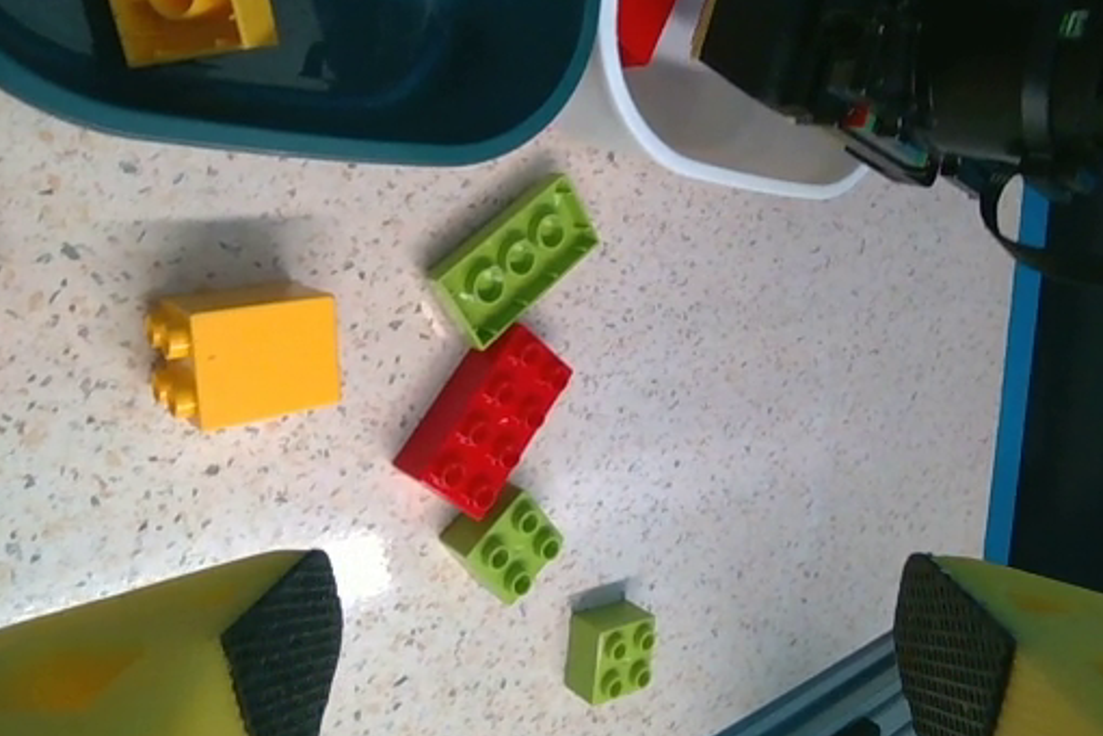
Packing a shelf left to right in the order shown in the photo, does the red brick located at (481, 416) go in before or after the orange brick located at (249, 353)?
After
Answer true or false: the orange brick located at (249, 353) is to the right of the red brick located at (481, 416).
False
